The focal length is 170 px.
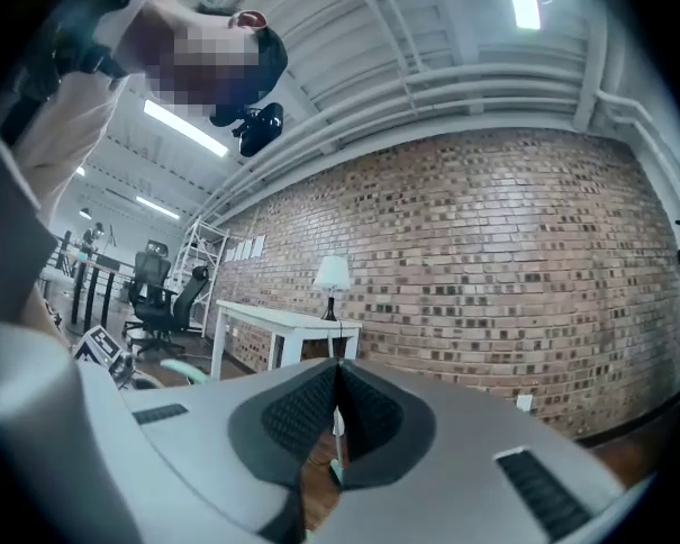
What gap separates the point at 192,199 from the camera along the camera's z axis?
2.774 meters

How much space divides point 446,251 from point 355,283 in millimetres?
615

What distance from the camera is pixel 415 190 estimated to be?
1102 millimetres

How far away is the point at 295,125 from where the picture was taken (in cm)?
164.0

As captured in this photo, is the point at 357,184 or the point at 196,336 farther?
the point at 196,336

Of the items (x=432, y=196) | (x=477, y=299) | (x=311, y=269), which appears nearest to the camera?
(x=477, y=299)

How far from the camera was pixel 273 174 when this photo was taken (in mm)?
2271

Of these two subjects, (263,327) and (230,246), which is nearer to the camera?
(263,327)

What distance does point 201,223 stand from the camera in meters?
2.238

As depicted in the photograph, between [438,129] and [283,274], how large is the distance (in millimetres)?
1971

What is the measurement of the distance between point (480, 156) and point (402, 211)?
761 millimetres

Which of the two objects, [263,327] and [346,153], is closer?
[263,327]

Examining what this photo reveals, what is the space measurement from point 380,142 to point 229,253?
259.1 cm

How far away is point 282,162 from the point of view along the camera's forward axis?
181.8 cm

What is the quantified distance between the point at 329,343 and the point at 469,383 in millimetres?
751

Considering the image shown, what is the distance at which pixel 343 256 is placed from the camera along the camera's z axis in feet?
4.157

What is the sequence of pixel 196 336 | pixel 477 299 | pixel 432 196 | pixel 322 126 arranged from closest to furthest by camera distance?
pixel 477 299
pixel 432 196
pixel 322 126
pixel 196 336

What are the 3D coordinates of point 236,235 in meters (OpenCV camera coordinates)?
(-1.691, -0.597, 2.479)

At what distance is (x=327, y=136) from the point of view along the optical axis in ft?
4.803

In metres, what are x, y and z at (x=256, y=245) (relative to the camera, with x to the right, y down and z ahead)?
(-1.048, -0.333, 1.990)

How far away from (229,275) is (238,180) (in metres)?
1.605

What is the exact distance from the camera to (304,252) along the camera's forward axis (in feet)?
4.927

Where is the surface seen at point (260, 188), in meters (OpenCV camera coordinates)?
(-1.338, -1.408, 2.511)
